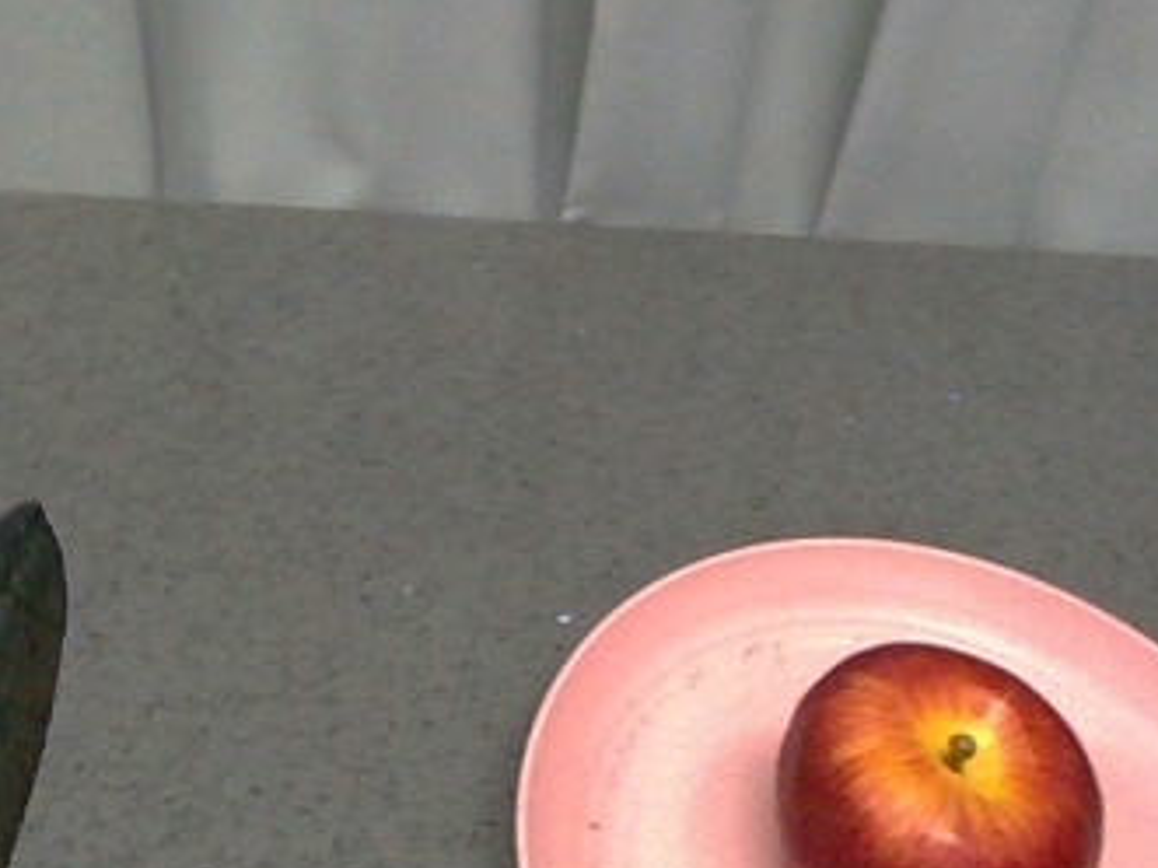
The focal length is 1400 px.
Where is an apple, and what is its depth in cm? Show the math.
Location: (939, 789)
Endpoints: (778, 817), (1103, 817)
Apparent span = 1103 − 778 = 325 px
Real span ≈ 7.9 cm
Depth = focal length × real span ÷ apparent span = 1400 × 7.9 ÷ 325 = 34.0 cm
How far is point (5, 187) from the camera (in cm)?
69.7
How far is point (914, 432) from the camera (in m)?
0.58
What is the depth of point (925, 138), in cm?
66.6
